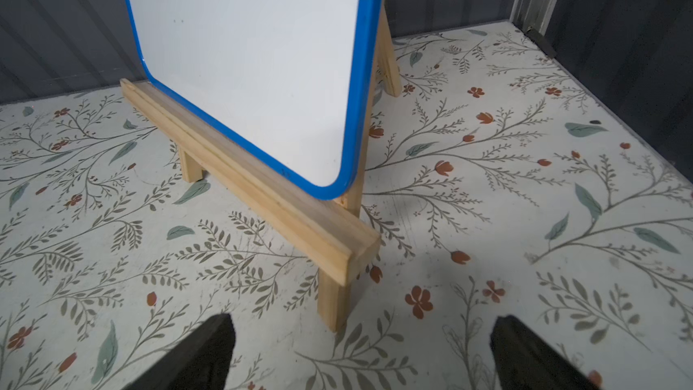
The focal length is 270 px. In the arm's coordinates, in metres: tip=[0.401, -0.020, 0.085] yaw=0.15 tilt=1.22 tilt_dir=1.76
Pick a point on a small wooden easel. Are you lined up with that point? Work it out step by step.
Small wooden easel: at (324, 229)
Spot straight below the gripper: (379, 374)
Gap right in the picture ≈ -0.014 m
Gap up in the picture ≈ 0.026 m
Picture right, in the arm's axes = (cos(yaw), sin(yaw)) = (cos(0.15), sin(0.15)) = (0.989, 0.149)
Picture up, in the arm's axes = (-sin(yaw), cos(yaw)) = (-0.149, 0.989)
Move = gap right × picture right + gap up × picture up = -0.014 × (0.989, 0.149) + 0.026 × (-0.149, 0.989) = (-0.018, 0.024) m
Goal = tip + move = (0.401, -0.020) + (-0.018, 0.024) = (0.383, 0.004) m
Length of the move = √((-0.018)² + 0.024²) = 0.030 m
Lined up (within 0.02 m)? 0.030 ≥ 0.02, so no
